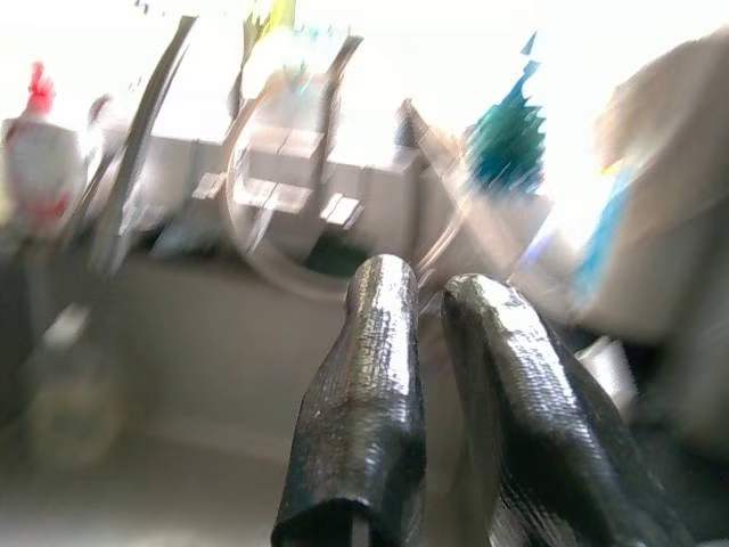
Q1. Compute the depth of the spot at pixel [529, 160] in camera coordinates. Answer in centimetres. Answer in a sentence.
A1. Along the camera's viewing axis, the spot at pixel [529, 160] is 34.0 cm out.

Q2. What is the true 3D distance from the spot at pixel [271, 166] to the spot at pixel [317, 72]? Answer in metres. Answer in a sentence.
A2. From the spot at pixel [271, 166] to the spot at pixel [317, 72] it is 0.114 m.

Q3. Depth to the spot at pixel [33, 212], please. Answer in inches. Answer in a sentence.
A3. Looking through the camera, the spot at pixel [33, 212] is about 20.1 in away.

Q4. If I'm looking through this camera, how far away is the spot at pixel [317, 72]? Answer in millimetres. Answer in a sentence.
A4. From the lens, the spot at pixel [317, 72] is about 462 mm away.

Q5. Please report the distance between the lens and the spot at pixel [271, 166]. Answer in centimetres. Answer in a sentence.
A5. In camera coordinates, the spot at pixel [271, 166] has a depth of 51.2 cm.

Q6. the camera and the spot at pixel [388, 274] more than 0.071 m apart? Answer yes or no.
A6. yes

